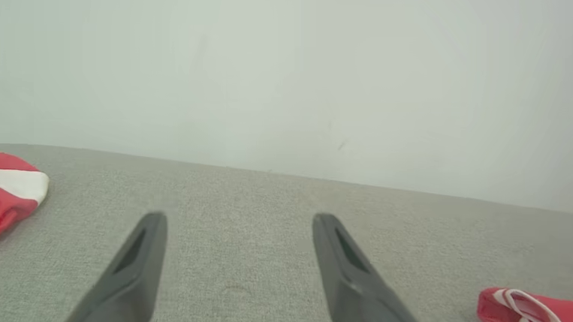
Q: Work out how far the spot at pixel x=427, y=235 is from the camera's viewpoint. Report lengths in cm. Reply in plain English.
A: I'd estimate 40.1 cm.
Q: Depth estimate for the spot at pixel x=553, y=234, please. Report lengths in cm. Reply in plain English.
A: That's 47.8 cm.
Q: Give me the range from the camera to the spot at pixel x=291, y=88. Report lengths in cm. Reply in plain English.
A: Estimated at 64.2 cm.
